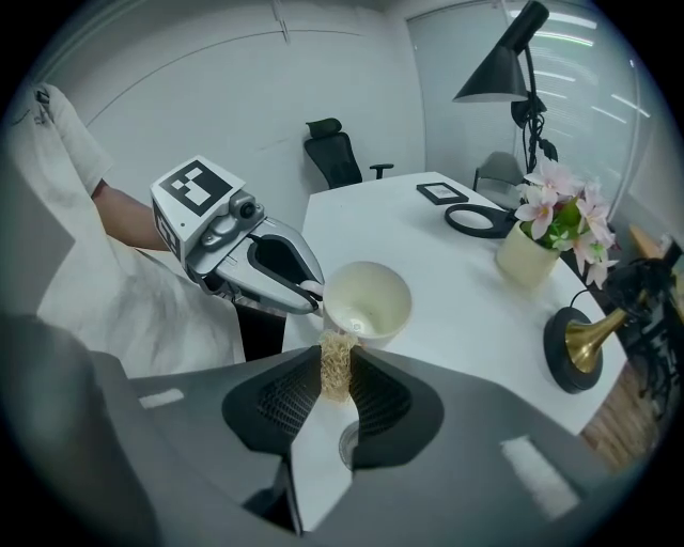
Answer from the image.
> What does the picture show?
A gripper holds a tan, fibrous item near a pale cup held by another gripper, beside a white table with a lamp and pink flowers.
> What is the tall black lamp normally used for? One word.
Lighting
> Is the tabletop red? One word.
No
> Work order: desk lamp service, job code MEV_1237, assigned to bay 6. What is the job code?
The job code is MEV_1237.
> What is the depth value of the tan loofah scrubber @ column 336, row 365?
Roughly 102 millimetres.
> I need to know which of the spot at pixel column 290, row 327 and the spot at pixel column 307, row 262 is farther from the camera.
The spot at pixel column 290, row 327.
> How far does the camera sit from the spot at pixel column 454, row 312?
Roughly 199 millimetres.
